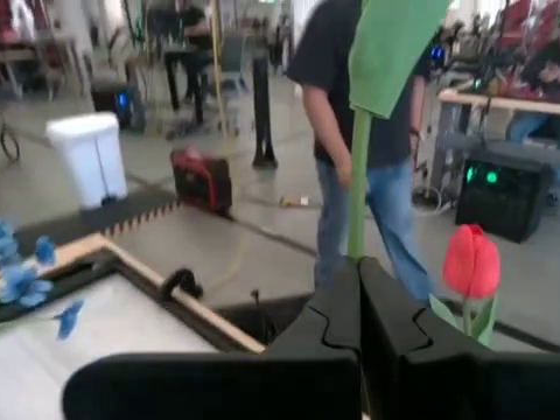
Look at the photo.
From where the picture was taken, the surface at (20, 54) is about 5.1 m away.
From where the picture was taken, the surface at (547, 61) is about 2.2 m away.
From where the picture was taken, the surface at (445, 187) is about 2.8 m away.
